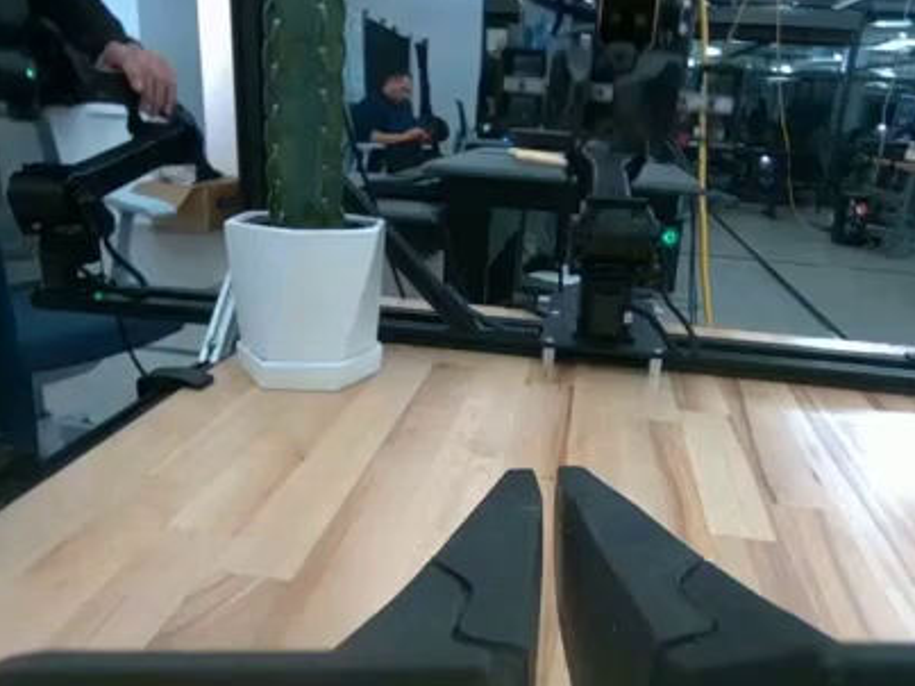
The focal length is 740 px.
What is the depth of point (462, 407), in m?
0.63
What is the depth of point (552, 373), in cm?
71.9
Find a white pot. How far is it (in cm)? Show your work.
Position in the image: (307, 269)
Edge pixels: (304, 230), (304, 389)
Apparent size = 389 - 230 = 159 px
Actual size: about 13.8 cm
Distance from the camera = focal length * actual size / apparent size = 740 * 13.8 / 159 = 64.2 cm
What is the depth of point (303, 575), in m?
0.40
